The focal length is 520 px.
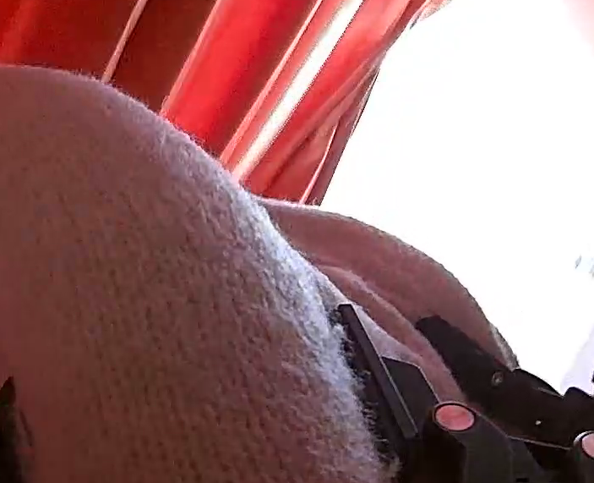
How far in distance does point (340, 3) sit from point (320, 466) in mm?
774

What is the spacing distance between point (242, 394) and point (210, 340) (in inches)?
0.41

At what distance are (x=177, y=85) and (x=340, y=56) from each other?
20.21 inches

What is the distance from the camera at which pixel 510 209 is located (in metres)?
1.17

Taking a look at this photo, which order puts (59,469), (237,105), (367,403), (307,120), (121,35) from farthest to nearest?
(307,120), (237,105), (121,35), (367,403), (59,469)

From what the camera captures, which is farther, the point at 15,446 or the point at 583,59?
the point at 583,59

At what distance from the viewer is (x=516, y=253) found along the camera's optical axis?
116.7 cm

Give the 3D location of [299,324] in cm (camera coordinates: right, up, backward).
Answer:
(0.1, -1.5, -9.3)

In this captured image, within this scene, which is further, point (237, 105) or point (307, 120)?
point (307, 120)

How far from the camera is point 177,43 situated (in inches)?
17.71

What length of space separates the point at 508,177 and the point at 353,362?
118.8 cm

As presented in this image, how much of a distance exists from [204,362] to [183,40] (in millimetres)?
433

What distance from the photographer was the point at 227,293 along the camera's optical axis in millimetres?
88

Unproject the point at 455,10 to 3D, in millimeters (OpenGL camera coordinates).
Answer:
(405, 545, -1139)

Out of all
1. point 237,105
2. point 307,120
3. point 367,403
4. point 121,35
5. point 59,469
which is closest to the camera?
point 59,469

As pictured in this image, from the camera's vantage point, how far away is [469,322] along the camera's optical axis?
0.18 m

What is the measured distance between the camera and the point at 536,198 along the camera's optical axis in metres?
1.14

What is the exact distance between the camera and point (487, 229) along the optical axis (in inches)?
46.99

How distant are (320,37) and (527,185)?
683 millimetres

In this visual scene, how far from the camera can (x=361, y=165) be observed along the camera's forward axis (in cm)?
117.1

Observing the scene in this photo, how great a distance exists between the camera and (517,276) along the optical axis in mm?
1167

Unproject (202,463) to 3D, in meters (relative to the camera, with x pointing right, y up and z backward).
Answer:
(-0.013, -0.034, -0.072)

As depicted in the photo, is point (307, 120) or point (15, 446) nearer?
point (15, 446)
